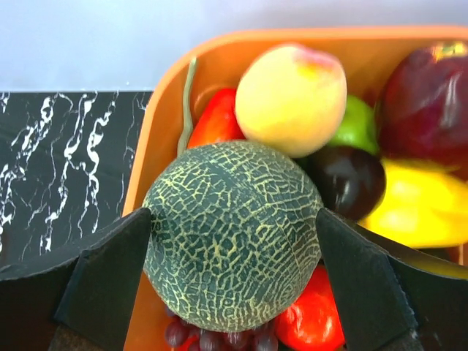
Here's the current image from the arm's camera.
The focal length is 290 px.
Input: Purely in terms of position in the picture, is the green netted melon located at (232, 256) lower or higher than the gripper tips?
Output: lower
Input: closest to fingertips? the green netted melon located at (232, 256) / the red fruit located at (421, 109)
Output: green netted melon
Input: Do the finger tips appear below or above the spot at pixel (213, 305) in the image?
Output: above
